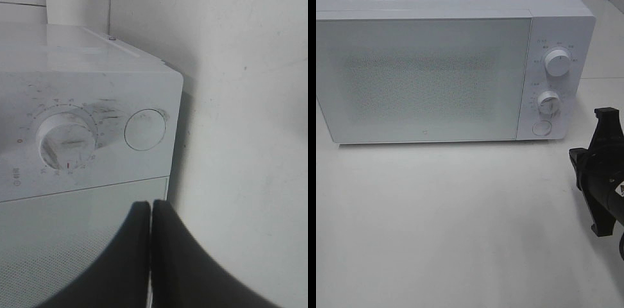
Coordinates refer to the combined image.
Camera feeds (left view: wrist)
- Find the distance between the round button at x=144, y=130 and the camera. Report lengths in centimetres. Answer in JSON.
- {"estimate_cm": 25.3}
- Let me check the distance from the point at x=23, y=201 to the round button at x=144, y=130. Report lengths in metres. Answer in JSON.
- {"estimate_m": 0.104}
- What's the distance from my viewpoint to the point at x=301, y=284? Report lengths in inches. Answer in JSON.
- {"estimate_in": 7.2}
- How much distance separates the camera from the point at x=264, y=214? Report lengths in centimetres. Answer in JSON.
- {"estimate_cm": 20.4}
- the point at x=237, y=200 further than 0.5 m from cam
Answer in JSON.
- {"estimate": false}
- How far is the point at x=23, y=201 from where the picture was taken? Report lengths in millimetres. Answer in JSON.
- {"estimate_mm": 236}
